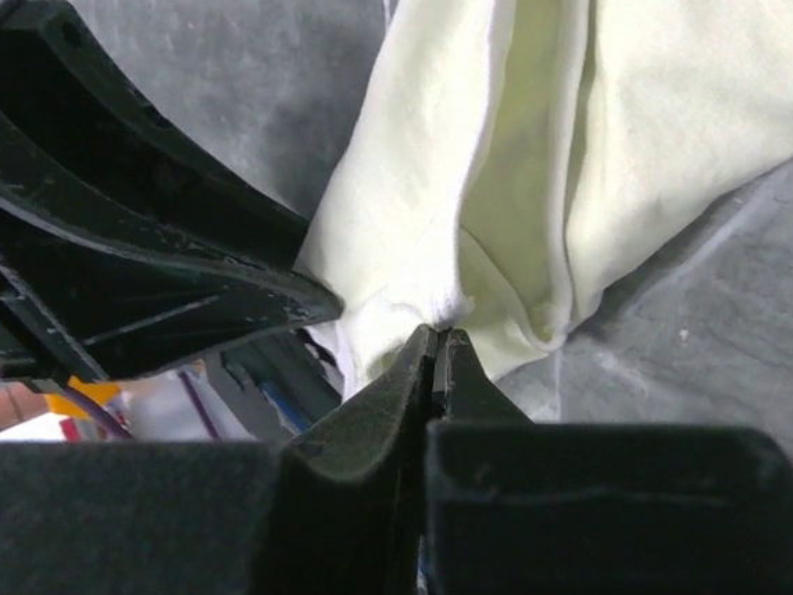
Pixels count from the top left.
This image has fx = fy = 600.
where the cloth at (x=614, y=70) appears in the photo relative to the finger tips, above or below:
above
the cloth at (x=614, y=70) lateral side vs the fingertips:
right
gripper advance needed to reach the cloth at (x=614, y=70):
2 cm
